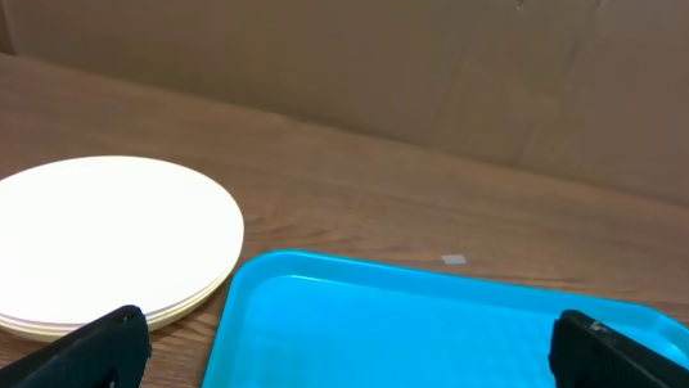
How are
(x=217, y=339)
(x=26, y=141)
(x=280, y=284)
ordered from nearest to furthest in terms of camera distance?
(x=217, y=339) < (x=280, y=284) < (x=26, y=141)

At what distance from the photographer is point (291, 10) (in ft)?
1.76

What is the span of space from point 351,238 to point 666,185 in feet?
1.90

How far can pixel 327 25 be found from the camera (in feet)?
1.78

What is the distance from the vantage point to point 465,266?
0.40 meters

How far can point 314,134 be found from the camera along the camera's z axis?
573 millimetres

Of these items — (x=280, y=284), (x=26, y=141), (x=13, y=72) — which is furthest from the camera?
(x=13, y=72)

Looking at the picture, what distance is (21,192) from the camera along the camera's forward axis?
31.6 centimetres

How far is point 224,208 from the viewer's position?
1.170ft

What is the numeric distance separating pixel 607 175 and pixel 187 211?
62.7cm

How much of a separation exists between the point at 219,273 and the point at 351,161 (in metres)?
0.28

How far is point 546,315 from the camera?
367mm

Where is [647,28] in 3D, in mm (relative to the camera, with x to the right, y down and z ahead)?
(395, -215, 526)

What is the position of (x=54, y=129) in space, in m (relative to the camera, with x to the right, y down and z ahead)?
(-0.304, -0.068, 0.437)

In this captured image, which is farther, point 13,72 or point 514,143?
point 514,143

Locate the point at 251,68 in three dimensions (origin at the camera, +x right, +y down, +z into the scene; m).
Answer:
(-0.131, -0.176, 0.582)

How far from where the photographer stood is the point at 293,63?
57.3 cm

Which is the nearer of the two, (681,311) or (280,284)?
(280,284)

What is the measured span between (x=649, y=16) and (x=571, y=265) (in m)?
0.34

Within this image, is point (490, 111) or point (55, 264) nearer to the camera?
point (55, 264)

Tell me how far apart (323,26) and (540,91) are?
0.32m

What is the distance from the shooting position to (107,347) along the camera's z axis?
8.1 centimetres

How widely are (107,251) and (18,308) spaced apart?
0.236ft
